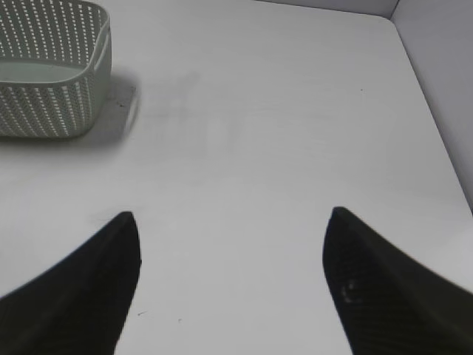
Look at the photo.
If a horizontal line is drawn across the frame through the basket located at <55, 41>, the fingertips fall below it.
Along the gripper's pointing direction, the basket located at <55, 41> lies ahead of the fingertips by 37.2 cm.
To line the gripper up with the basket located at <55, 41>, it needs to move 21.1 cm to the left.
